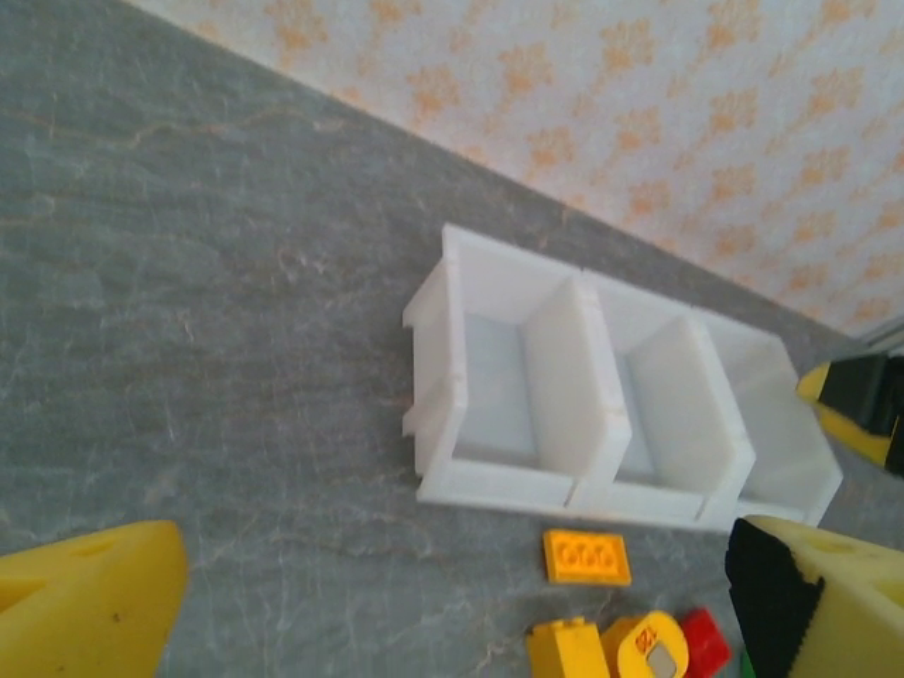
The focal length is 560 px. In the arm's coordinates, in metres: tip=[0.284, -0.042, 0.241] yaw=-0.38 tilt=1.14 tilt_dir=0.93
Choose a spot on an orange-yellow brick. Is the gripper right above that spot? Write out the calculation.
Orange-yellow brick: at (579, 557)
Going straight down, the gripper lands at: (217, 667)
Error right in the picture ≈ 0.219 m
Error up in the picture ≈ 0.074 m
Picture right, in the arm's axes = (cos(yaw), sin(yaw)) = (cos(-0.38), sin(-0.38)) = (0.929, -0.371)
Picture up, in the arm's axes = (-sin(yaw), cos(yaw)) = (0.371, 0.929)
Move = error right × picture right + error up × picture up = 0.219 × (0.929, -0.371) + 0.074 × (0.371, 0.929) = (0.231, -0.013) m
New position = tip + move = (0.284, -0.042) + (0.231, -0.013) = (0.515, -0.055) m
Distance to move = √(0.231² + (-0.013)²) = 0.231 m
Lined up (within 0.02 m)? 0.231 ≥ 0.02, so no
